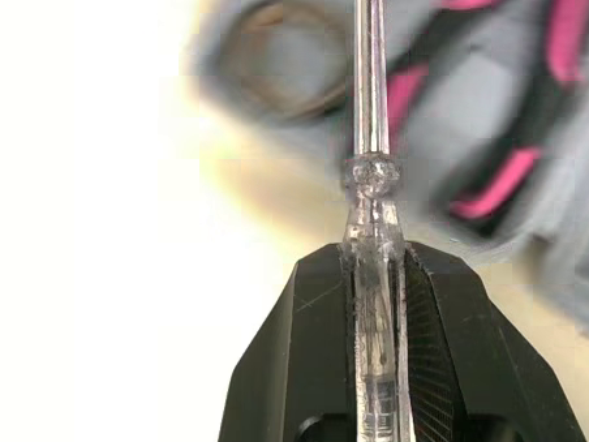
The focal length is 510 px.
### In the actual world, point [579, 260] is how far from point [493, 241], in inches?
Around 1.1 inches

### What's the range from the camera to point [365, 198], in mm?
Around 98 millimetres

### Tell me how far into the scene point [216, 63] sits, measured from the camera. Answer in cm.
Around 17.0 centimetres

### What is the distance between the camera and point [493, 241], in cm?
Around 15.4 centimetres

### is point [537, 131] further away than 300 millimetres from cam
No

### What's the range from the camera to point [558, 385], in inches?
Around 2.3 inches

